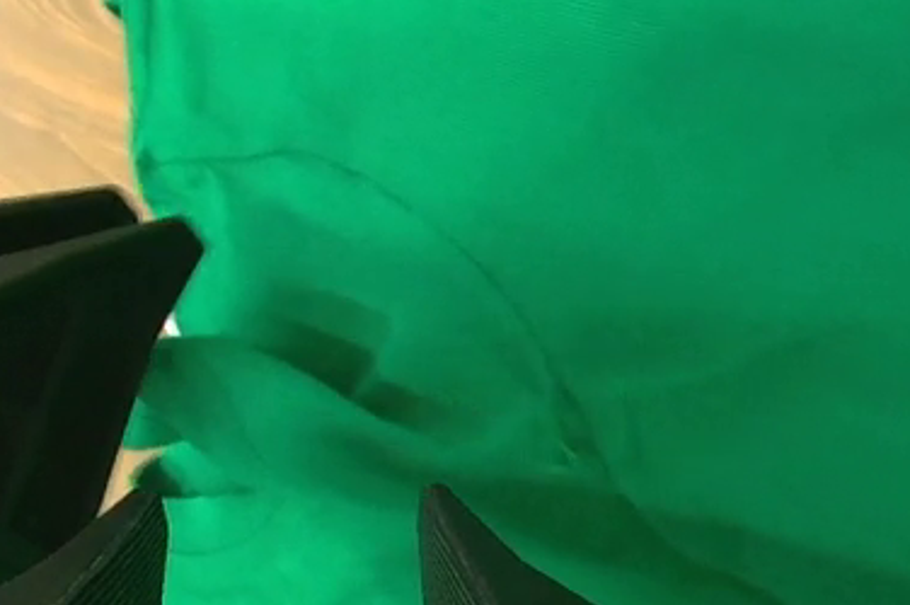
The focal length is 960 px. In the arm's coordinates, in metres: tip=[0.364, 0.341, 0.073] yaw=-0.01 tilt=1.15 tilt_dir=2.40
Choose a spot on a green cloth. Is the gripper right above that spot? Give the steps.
Green cloth: pixel (620, 146)
Spot straight below the gripper: (514, 461)
Offset right in the picture ≈ 0.020 m
Offset up in the picture ≈ 0.054 m
Picture right, in the arm's axes = (cos(yaw), sin(yaw)) = (cos(-0.01), sin(-0.01)) = (1.000, -0.010)
Picture up, in the arm's axes = (-sin(yaw), cos(yaw)) = (0.010, 1.000)
Move = offset right × picture right + offset up × picture up = 0.020 × (1.000, -0.010) + 0.054 × (0.010, 1.000) = (0.021, 0.054) m
Goal = tip + move = (0.364, 0.341) + (0.021, 0.054) = (0.385, 0.395) m
Length of the move = √(0.021² + 0.054²) = 0.058 m
Lined up (within 0.02 m)? 0.058 ≥ 0.02, so no
